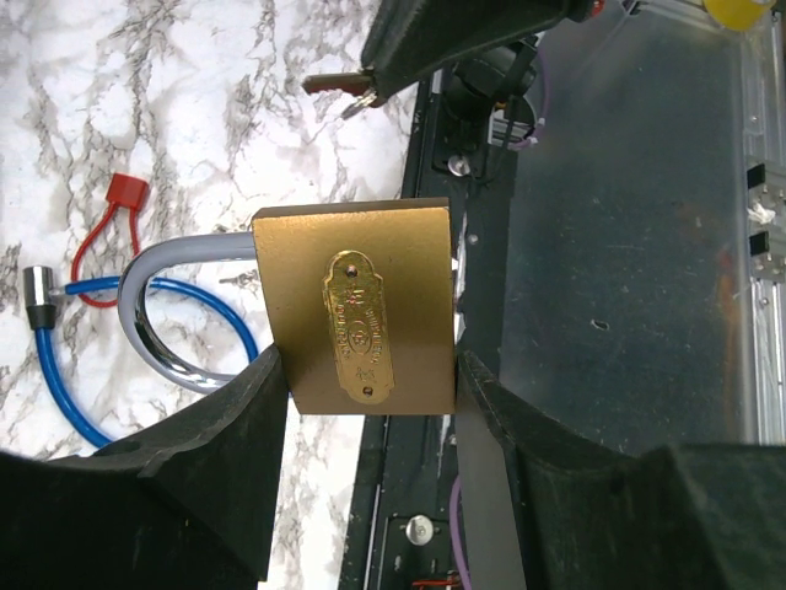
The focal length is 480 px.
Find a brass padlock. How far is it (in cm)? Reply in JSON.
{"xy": [356, 273], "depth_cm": 12.3}
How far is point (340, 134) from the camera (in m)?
0.588
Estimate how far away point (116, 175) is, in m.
0.497
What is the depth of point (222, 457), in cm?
8.2
